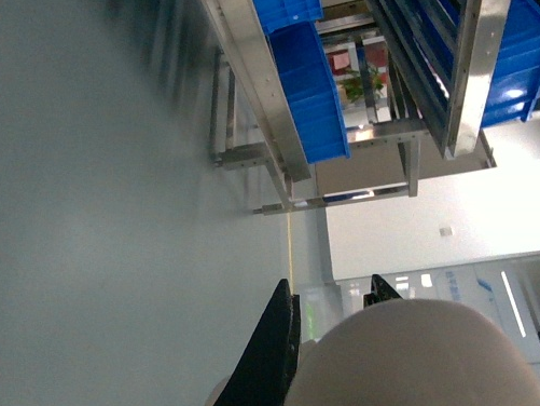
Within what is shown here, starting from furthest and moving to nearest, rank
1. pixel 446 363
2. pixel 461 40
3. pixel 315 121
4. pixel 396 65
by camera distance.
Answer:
pixel 396 65, pixel 315 121, pixel 461 40, pixel 446 363

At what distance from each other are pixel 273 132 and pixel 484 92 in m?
0.58

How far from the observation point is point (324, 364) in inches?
3.06

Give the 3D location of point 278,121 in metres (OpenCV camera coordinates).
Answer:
(0.024, -0.224, 1.193)

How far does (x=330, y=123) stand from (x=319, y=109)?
0.217ft

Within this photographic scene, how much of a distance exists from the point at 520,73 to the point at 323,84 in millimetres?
521

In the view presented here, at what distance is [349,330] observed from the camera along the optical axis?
0.267ft

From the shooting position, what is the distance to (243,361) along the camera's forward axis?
8.7 cm

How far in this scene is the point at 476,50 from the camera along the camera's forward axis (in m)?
1.00

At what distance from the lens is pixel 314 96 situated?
1219 mm

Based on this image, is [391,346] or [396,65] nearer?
[391,346]

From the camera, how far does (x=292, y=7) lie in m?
0.98

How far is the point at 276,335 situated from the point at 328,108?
3.950 feet

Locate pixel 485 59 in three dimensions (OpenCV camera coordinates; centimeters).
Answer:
(52.9, -35.1, 103.4)

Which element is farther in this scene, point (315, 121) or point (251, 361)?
point (315, 121)

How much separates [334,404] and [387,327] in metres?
0.02

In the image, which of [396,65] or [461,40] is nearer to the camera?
[461,40]

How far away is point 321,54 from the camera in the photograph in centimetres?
130.7

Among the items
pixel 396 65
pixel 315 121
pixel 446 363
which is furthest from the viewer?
pixel 396 65

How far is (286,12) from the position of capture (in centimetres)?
99.1

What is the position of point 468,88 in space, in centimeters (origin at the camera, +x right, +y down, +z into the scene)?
(52.2, -30.3, 111.4)

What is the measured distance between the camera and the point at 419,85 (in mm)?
1528

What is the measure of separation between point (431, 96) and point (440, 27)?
1.037 feet
